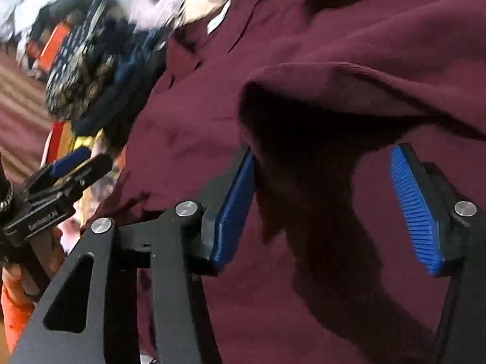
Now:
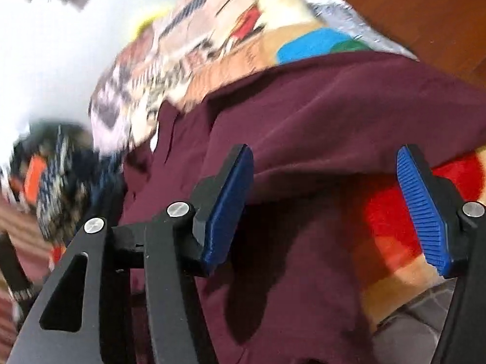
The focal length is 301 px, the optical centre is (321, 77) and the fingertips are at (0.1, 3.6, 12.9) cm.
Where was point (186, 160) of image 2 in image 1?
[271, 48]
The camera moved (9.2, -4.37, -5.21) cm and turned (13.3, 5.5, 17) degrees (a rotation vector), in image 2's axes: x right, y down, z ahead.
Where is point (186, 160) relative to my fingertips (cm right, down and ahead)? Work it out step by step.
In image 1: (271, 48)
Lens distortion: too large to triangulate
Depth ≈ 31.3 cm
Right of the camera ≈ -15.6 cm
Down from the camera ≈ 9.5 cm
Offset = (right, down, depth) - fingertips = (-15.6, 9.5, 31.3) - (0.1, 3.6, 12.9) = (-15.7, 5.9, 18.4) cm
Between the fingers? no
